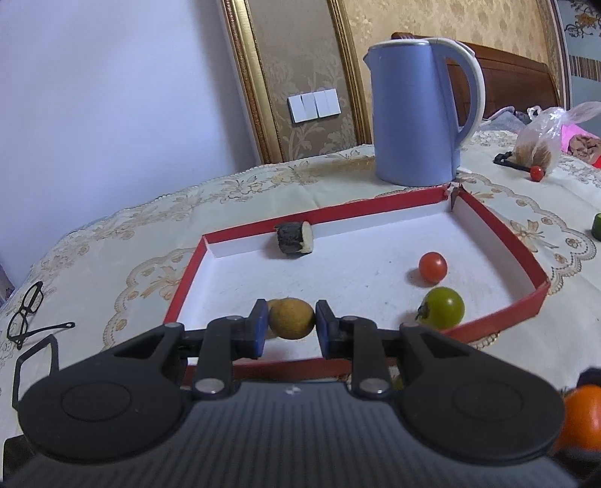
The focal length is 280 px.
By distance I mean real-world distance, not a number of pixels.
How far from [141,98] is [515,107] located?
183.9 cm

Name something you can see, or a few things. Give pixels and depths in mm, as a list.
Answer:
- shallow red cardboard tray [526, 270]: 180 mm
- small round yellow-brown fruit [291, 317]: 133 mm

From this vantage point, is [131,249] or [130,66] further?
[130,66]

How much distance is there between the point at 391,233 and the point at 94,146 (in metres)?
0.936

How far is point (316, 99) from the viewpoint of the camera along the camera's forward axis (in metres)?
0.843

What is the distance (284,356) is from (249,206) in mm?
309

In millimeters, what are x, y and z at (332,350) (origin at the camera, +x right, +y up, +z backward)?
(16, -45, -106)

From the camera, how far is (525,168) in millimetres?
380

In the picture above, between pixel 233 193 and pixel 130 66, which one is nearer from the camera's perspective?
pixel 233 193

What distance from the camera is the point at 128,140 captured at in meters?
0.773

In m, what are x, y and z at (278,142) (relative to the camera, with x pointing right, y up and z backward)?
(-0.047, 0.307, -0.866)

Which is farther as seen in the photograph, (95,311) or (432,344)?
(95,311)

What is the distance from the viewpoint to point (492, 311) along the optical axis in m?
0.183

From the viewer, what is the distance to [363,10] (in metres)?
0.789

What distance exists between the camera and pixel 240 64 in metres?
0.716

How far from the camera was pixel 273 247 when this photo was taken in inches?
12.99

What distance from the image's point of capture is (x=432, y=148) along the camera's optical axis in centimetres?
37.2

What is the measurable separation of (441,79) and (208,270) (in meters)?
0.422
